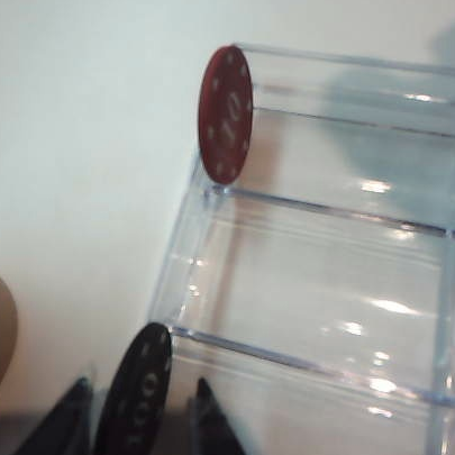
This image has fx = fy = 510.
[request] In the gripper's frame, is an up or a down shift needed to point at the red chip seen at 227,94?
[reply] up
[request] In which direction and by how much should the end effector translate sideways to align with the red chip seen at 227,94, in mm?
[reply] right by 19
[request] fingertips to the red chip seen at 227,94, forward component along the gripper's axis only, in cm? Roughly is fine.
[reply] 7
